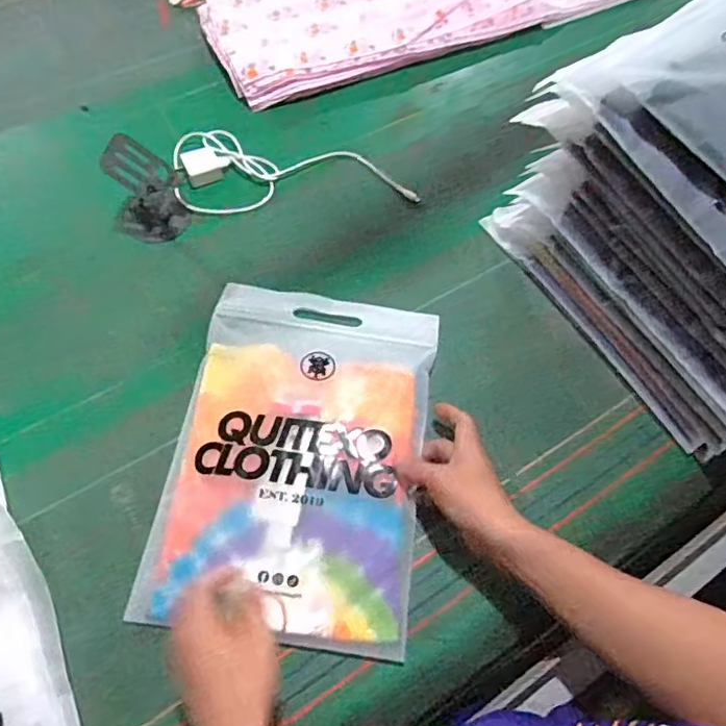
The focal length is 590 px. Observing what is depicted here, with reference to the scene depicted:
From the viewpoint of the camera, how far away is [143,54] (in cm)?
89.5

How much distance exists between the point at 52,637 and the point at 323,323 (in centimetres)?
38.1

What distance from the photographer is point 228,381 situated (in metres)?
0.610

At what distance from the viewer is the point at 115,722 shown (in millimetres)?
490

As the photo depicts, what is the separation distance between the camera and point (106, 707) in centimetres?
49.7

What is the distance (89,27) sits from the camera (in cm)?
92.0

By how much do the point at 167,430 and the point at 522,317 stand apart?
414 mm

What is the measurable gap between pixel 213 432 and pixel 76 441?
0.470 feet

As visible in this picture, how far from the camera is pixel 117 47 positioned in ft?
2.959

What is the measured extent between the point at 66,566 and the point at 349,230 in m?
0.472

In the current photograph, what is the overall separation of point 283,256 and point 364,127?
0.815 feet

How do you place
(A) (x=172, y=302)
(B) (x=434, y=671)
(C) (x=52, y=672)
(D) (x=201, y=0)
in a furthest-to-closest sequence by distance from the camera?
(D) (x=201, y=0)
(A) (x=172, y=302)
(B) (x=434, y=671)
(C) (x=52, y=672)

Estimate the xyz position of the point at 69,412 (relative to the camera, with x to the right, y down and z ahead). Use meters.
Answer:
(-0.305, 0.052, 0.620)

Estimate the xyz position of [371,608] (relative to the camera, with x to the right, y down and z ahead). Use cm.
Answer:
(0.8, 21.9, 52.4)

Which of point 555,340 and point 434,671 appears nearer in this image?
point 434,671

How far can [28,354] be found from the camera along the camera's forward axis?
0.657m

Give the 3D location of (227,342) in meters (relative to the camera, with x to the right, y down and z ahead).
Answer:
(-0.144, -0.022, 0.633)

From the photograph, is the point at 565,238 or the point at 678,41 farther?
the point at 565,238

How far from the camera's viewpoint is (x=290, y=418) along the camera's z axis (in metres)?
0.588

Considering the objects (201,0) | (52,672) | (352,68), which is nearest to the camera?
(52,672)

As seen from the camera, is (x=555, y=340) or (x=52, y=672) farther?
(x=555, y=340)

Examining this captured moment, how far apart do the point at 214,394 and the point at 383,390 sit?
0.173 meters

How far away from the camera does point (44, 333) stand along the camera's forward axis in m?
0.675
